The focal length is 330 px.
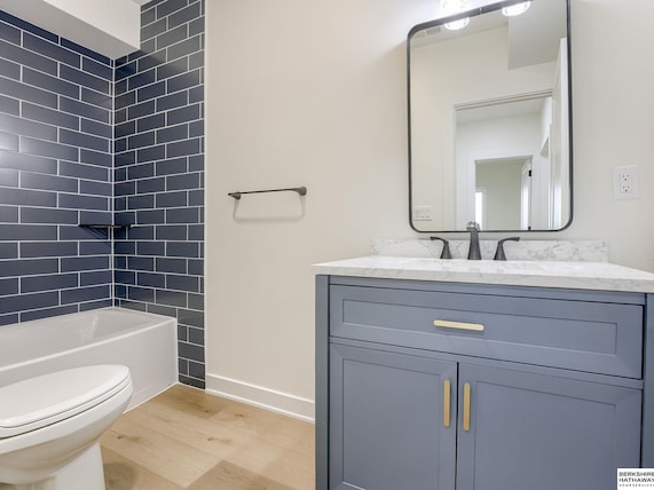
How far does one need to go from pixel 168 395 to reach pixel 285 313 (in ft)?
3.17

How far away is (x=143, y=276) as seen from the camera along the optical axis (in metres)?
2.35

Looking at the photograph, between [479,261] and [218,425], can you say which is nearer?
[479,261]

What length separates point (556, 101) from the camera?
1231mm

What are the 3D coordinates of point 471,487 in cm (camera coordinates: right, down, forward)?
(40, 67, 89)

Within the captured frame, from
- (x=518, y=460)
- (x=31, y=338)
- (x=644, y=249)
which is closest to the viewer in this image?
(x=518, y=460)

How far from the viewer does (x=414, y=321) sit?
966 mm

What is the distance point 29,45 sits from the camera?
2046 mm

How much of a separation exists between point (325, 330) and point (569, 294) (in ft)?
2.29

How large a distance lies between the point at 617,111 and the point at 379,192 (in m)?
0.93

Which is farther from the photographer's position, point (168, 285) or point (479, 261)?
point (168, 285)

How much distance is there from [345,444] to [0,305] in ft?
7.23

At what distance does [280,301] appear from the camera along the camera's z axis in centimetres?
184

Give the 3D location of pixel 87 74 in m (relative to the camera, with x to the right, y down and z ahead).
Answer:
(-1.69, -1.20, 2.34)

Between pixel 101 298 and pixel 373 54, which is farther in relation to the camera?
pixel 101 298

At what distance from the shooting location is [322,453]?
3.61ft

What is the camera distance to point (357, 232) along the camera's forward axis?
1.62 metres

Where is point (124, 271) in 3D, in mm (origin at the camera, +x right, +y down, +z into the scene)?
(-1509, 201, 2467)

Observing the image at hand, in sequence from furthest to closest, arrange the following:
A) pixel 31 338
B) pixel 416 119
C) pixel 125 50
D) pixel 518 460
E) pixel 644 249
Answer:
pixel 125 50
pixel 31 338
pixel 416 119
pixel 644 249
pixel 518 460

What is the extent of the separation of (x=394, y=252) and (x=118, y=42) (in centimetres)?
235

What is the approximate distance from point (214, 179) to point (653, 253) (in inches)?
83.2

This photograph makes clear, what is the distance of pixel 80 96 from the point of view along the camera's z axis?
229 cm

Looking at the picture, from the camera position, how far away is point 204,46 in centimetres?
206
